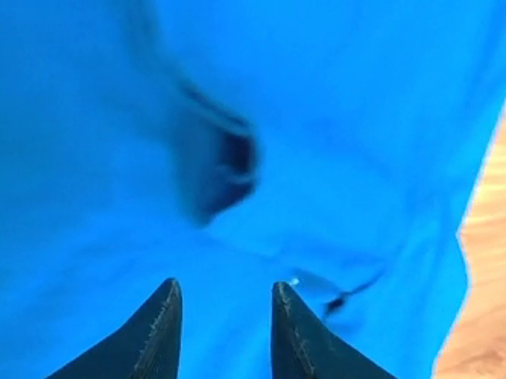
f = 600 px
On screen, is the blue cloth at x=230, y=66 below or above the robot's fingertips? above
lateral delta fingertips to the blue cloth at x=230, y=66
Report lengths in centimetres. right 0.1
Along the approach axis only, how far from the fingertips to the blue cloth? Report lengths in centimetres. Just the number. 8.6
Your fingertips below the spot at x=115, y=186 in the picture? yes
